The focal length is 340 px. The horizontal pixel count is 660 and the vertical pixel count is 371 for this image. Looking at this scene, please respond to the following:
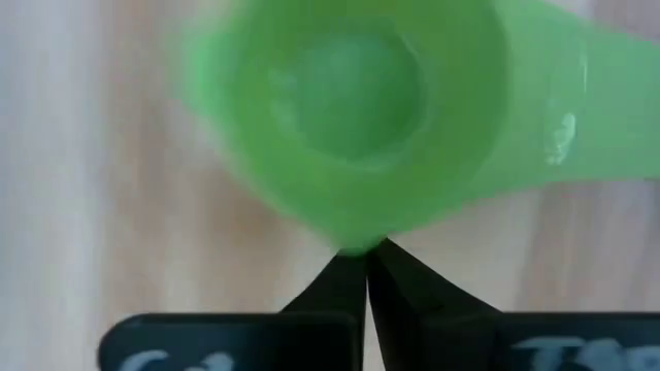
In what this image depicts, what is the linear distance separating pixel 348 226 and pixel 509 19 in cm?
9.2

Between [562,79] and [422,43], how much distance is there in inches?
2.03

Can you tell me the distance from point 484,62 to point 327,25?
0.06 meters

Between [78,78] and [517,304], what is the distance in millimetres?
189

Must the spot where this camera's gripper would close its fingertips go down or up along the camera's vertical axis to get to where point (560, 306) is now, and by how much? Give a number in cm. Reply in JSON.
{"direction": "down", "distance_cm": 2.8}

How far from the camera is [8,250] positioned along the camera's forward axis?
13.4cm

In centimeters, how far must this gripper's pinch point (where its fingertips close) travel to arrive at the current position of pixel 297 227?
3.1

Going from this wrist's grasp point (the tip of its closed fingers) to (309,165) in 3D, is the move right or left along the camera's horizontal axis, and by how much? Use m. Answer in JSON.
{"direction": "left", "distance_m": 0.019}

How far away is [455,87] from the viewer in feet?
0.39

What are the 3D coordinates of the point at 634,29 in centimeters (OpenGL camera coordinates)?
(10.4, 5.5, -11.4)

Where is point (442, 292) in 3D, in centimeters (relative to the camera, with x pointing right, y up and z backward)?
(2.2, -2.0, -6.5)

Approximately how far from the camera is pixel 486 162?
0.12 meters

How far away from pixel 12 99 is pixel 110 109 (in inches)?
1.45

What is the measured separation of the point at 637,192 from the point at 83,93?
0.689ft

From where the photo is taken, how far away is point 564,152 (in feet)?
0.40

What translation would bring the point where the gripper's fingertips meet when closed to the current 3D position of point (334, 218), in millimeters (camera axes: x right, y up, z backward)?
(-10, 8, -19)

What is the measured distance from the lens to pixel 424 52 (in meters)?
0.12

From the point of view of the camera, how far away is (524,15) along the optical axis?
11.3 cm

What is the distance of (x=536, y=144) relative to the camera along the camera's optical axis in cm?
12.1

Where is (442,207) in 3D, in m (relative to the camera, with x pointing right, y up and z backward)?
(0.042, -0.007, -0.127)

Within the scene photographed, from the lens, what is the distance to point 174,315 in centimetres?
3.6

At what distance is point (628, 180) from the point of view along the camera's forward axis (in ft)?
0.40
